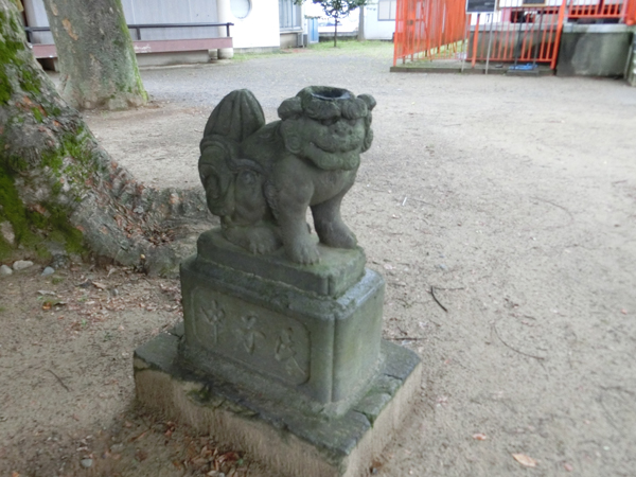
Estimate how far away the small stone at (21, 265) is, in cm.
327.3
